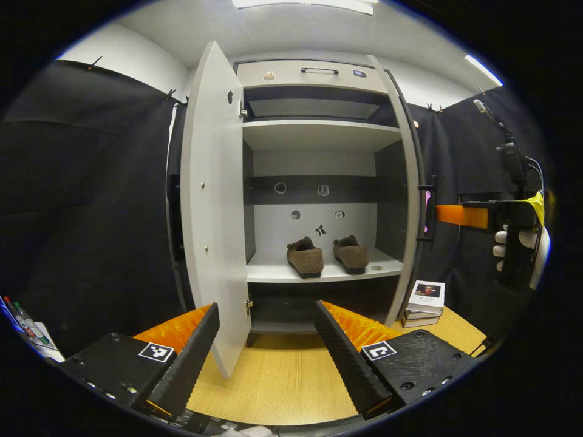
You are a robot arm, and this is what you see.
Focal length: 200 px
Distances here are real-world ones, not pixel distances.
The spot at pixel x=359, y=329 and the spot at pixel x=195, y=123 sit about 0.292 m from each other.
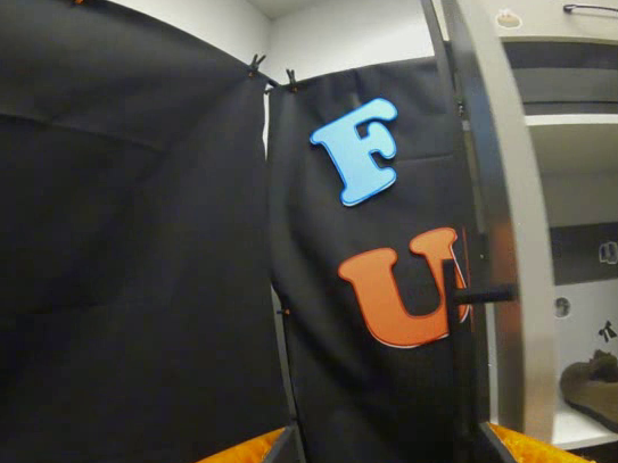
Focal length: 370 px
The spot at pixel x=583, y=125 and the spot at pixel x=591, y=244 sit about 0.302 m from each other.
